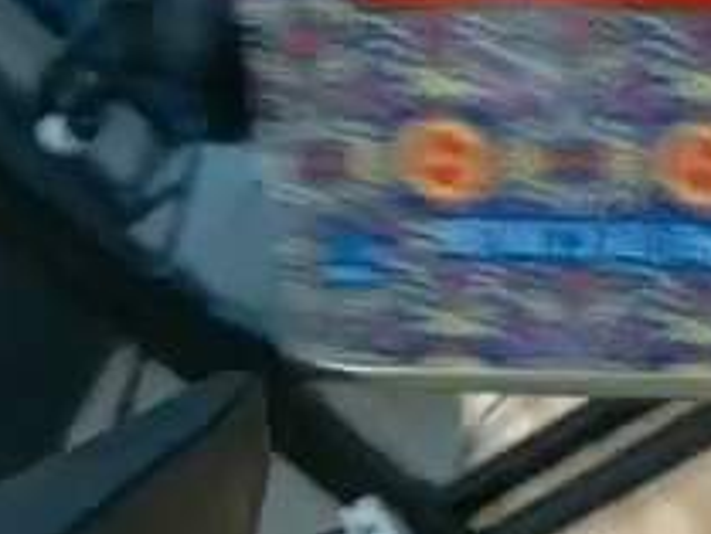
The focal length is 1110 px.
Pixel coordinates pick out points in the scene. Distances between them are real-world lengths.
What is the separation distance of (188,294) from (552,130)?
0.510 metres

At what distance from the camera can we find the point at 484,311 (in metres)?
0.101

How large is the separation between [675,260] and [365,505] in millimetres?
601

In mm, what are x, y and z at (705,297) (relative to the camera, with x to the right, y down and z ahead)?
(31, 3, 94)

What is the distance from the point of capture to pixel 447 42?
0.090 meters

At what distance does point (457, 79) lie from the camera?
0.091 meters

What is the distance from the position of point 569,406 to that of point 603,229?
2.222 ft

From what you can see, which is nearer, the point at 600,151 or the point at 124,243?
the point at 600,151

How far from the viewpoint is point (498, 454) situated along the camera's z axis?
29.97 inches

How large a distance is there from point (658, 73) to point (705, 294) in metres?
0.021

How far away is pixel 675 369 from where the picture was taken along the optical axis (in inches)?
3.88

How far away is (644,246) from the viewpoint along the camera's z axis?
9.4cm

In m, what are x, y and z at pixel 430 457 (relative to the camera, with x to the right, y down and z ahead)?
(0.051, 0.124, 0.735)

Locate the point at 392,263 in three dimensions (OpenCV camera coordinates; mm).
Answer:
(4, 0, 101)

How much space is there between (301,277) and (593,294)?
2.6 centimetres

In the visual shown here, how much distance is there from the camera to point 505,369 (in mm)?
103

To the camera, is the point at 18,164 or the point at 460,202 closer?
the point at 460,202

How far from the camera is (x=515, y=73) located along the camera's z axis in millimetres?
89

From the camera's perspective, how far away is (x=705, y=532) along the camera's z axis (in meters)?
0.613

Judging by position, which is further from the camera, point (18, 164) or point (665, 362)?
point (18, 164)

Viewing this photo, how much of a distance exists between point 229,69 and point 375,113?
0.043ft
